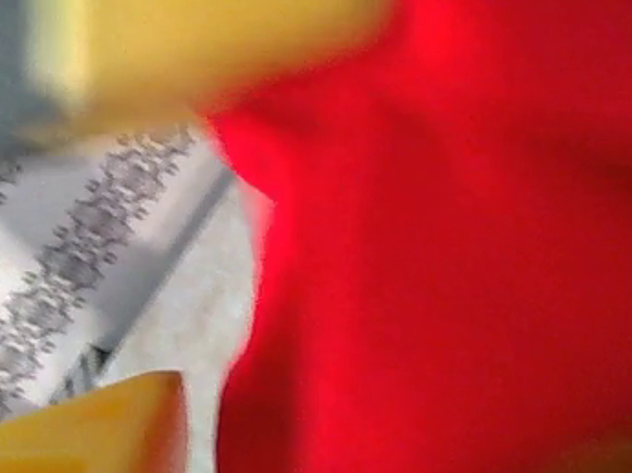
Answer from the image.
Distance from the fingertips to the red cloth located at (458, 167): 4.1 cm.
